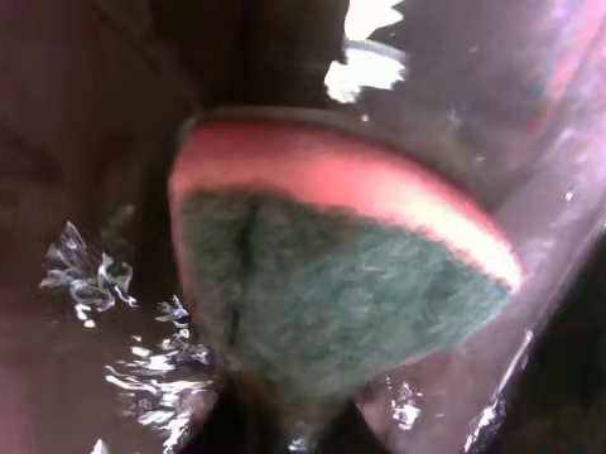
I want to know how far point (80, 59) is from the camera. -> ~76 mm.
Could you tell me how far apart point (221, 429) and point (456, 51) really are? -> ~82 mm.
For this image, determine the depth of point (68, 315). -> ~101 mm.
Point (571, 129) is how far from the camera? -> ~93 mm.
